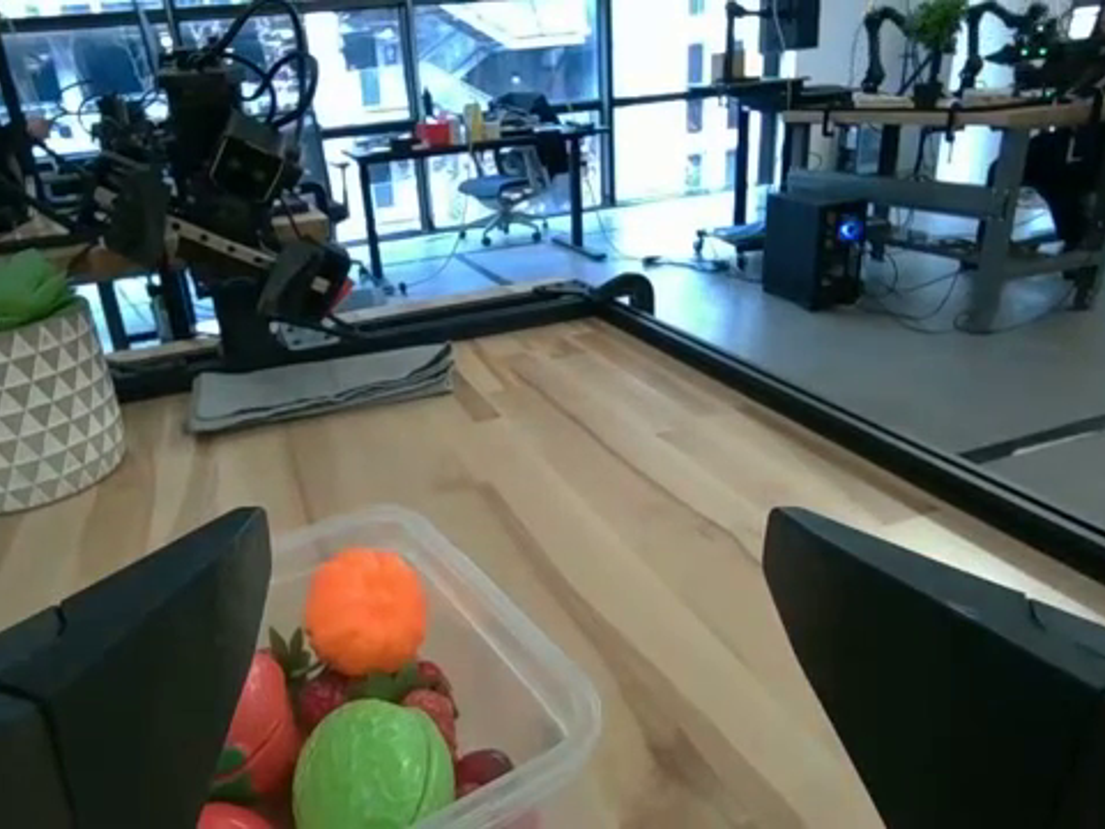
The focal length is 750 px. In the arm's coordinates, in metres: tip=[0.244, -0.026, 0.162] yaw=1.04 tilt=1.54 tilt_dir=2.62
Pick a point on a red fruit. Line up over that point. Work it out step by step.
Red fruit: at (484, 758)
Where the gripper would land: below the image
Gap right in the image ≈ -0.020 m
Gap up in the image ≈ 0.110 m
Image right, in the arm's axes = (cos(yaw), sin(yaw)) = (cos(1.04), sin(1.04)) = (0.506, 0.862)
Image up, in the arm's axes = (-sin(yaw), cos(yaw)) = (-0.862, 0.506)
Move = gap right × image right + gap up × image up = -0.020 × (0.506, 0.862) + 0.110 × (-0.862, 0.506) = (-0.105, 0.038) m
Goal = tip + move = (0.244, -0.026) + (-0.105, 0.038) = (0.139, 0.012) m
Length of the move = √((-0.105)² + 0.038²) = 0.112 m
Lined up before moving (within 0.02 m)? 0.112 ≥ 0.02, so no
